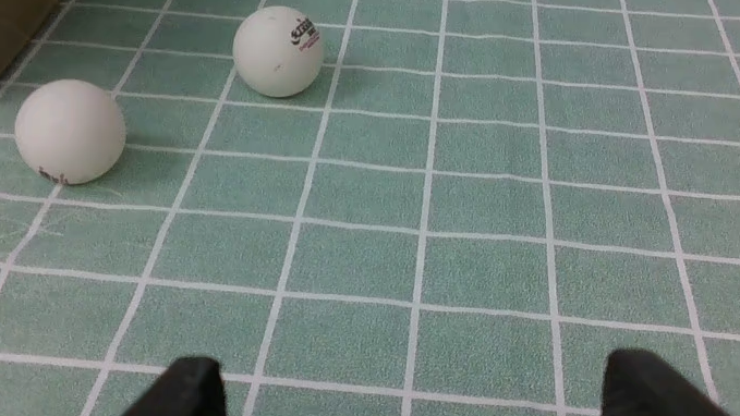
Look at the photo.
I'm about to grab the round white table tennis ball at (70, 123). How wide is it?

approx. 4.0 cm

